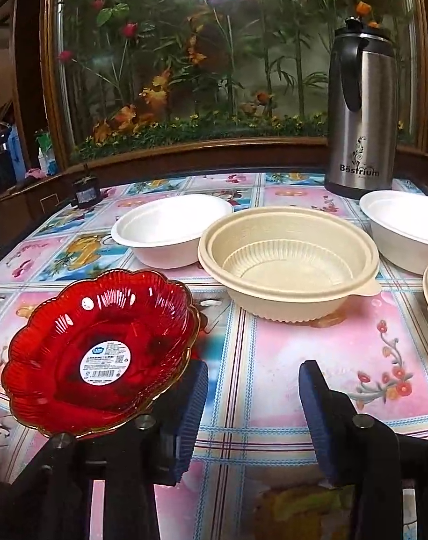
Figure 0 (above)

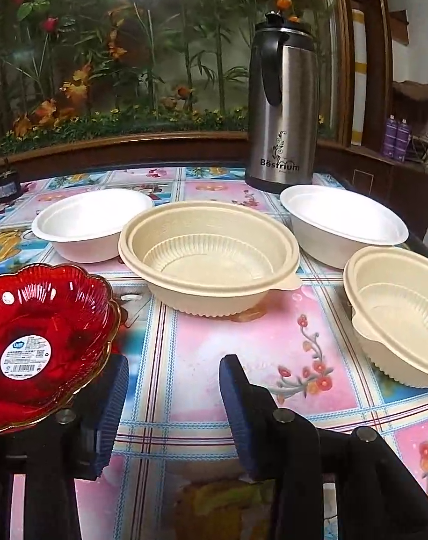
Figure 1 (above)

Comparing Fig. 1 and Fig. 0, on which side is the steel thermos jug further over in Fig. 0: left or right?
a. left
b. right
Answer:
b
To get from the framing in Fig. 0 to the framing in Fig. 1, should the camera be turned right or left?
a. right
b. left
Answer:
a
